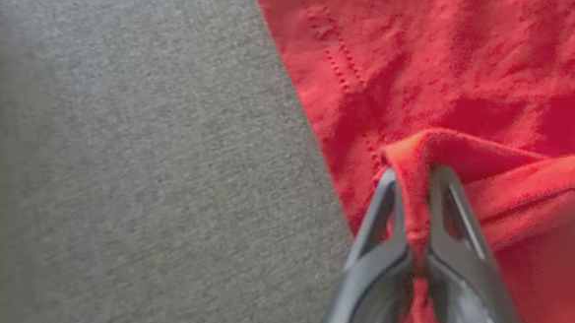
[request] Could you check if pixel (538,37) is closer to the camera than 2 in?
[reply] Nope
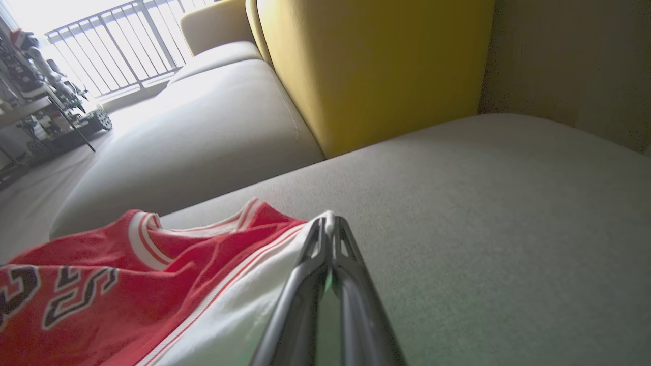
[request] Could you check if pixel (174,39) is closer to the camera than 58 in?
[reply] Nope
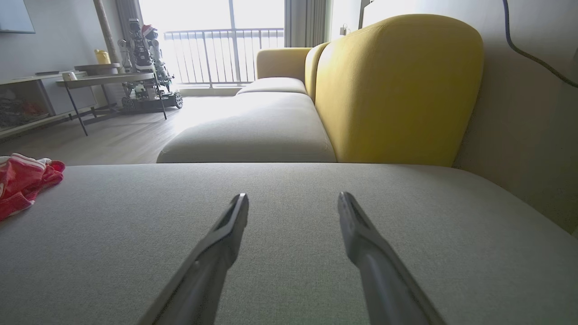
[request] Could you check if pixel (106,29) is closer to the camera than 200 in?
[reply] Yep
